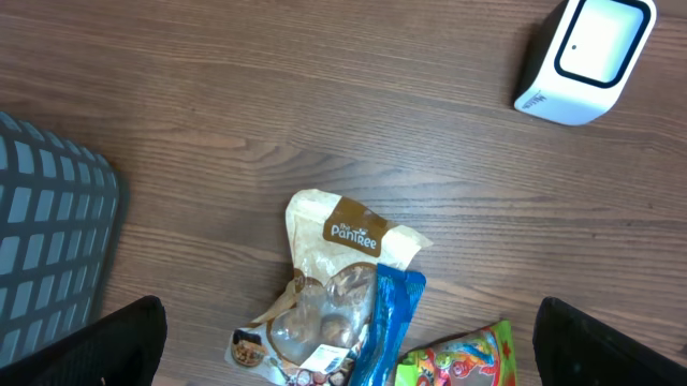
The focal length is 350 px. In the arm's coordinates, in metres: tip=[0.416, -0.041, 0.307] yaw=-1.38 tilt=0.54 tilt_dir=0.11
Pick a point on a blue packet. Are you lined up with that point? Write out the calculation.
Blue packet: pixel (399, 284)
Spot straight below the gripper: (330, 248)
Error right in the image ~ 0.076 m
Error up in the image ~ -0.039 m
Image right, in the arm's axes = (cos(yaw), sin(yaw)) = (cos(-1.38), sin(-1.38)) = (0.190, -0.982)
Image up, in the arm's axes = (-sin(yaw), cos(yaw)) = (0.982, 0.190)
Move = error right * image right + error up * image up = 0.076 * (0.190, -0.982) + (-0.039) * (0.982, 0.190) = (-0.024, -0.082) m
Target = tip + move = (0.416, -0.041) + (-0.024, -0.082) = (0.392, -0.123) m
Distance to move = sqrt((-0.024)**2 + (-0.082)**2) = 0.085 m
Lined up (within 0.02 m)? 0.085 >= 0.02, so no
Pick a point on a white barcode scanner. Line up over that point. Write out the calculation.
White barcode scanner: pixel (590, 39)
Spot straight below the gripper: (330, 248)
Error right in the image ~ 0.262 m
Error up in the image ~ 0.217 m
Image right, in the arm's axes = (cos(yaw), sin(yaw)) = (cos(-1.38), sin(-1.38)) = (0.190, -0.982)
Image up, in the arm's axes = (-sin(yaw), cos(yaw)) = (0.982, 0.190)
Move = error right * image right + error up * image up = 0.262 * (0.190, -0.982) + 0.217 * (0.982, 0.190) = (0.263, -0.216) m
Target = tip + move = (0.416, -0.041) + (0.263, -0.216) = (0.679, -0.257) m
Distance to move = sqrt(0.263**2 + (-0.216)**2) = 0.340 m
Lined up to begin with (within 0.02 m)? 0.340 >= 0.02, so no
